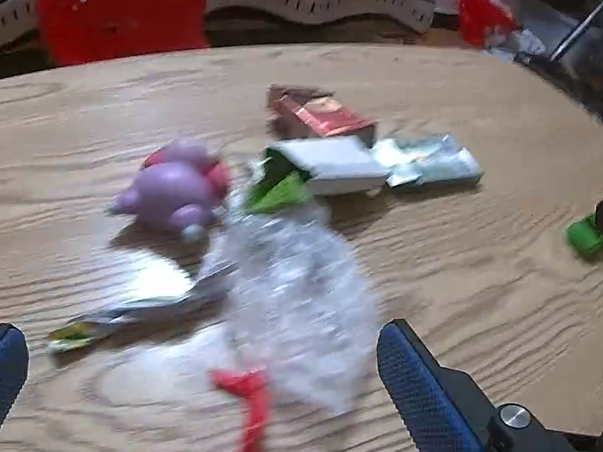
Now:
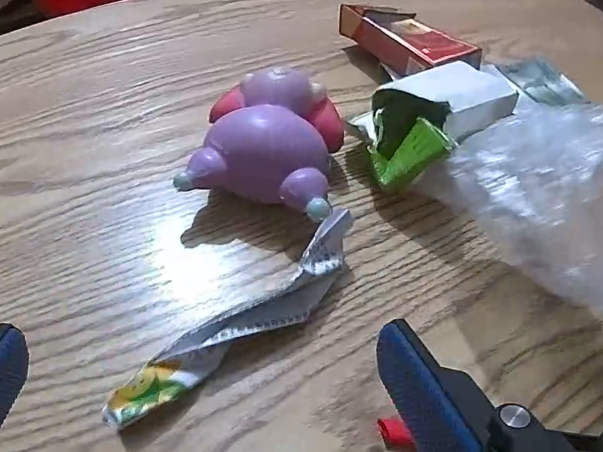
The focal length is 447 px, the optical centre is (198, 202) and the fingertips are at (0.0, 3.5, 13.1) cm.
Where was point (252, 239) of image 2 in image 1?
[157, 249]
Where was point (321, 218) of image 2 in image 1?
[200, 239]
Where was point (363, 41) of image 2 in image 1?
[283, 115]
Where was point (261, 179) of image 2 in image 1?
[160, 212]
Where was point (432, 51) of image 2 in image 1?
[328, 126]
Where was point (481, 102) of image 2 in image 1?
[340, 176]
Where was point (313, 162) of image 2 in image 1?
[197, 202]
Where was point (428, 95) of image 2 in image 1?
[299, 163]
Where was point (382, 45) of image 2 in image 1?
[292, 120]
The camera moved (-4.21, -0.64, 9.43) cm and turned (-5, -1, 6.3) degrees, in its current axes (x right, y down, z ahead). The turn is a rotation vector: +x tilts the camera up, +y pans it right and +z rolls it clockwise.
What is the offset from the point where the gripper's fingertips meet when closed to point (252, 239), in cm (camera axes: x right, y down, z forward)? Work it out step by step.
Match in image 1: (157, 249)
Lens distortion: small
Without the rotation = (157, 249) rotated by (5, 1, -6.3) degrees = (168, 214)
Parallax in x = 168 − 252 = -84 px
Pixels from centre = 168 − 198 = -30 px
Depth = (focal length × move right − pixels from centre × move ahead) / parallax = (447 × (-4.21) − (-30) × 9.43) / (-84) = (-1881.87 − (-282.9)) / (-84) = -1598.97 / (-84) = 19.0 cm
Right of the camera = (x − centre x) × depth / focal length = (252 − 198) × 19.0 / 447 = 2.3 cm
Down from the camera = (y − centre y) × depth / focal length = (239 − 202) × 19.0 / 447 = 1.6 cm
Offset = (right, down, depth) − fingertips = (2.3, 1.6, 19.0) − (0.0, 3.5, 13.1) = (2.3, -1.9, 5.9) cm
Between the fingers? no
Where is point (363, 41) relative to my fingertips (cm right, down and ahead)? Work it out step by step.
Match in image 1: (283, 115)
Lens distortion: too large to triangulate
Estimated depth ≈ 26.3 cm
Right of the camera ≈ 10.7 cm
Down from the camera ≈ -10.4 cm
Offset = (right, down, depth) − fingertips = (10.7, -10.4, 26.3) − (0.0, 3.5, 13.1) = (10.7, -13.9, 13.2) cm
Between the fingers? no
